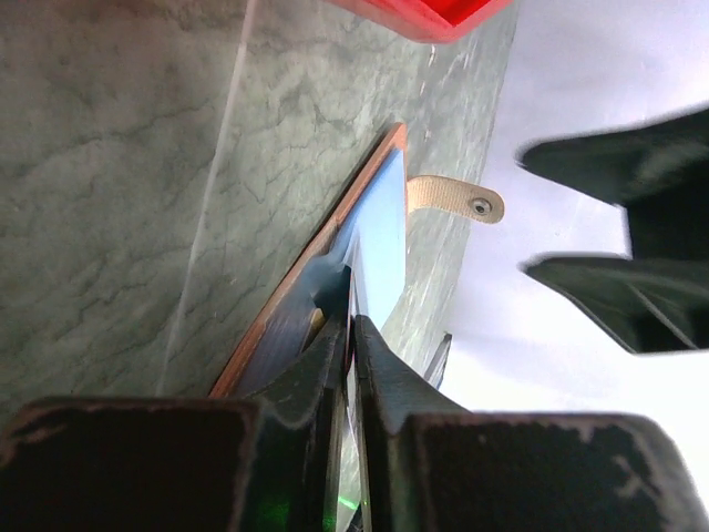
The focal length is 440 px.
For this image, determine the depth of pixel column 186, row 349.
0.098 meters.

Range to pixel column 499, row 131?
0.491 meters.

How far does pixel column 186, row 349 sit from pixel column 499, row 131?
0.475 meters.

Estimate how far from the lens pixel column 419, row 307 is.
0.347 meters.

